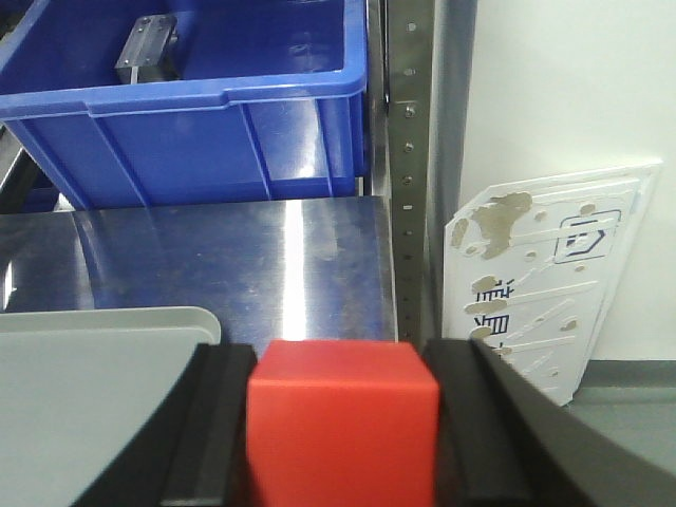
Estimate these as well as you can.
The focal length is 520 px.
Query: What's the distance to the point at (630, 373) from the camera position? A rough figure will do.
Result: 115 centimetres
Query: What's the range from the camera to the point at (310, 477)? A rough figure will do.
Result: 9 centimetres
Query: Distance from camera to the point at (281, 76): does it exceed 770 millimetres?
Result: no
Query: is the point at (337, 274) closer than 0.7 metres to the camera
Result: yes
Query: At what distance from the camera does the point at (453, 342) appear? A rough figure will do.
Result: 12 centimetres
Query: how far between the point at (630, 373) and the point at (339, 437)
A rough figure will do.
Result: 126 centimetres
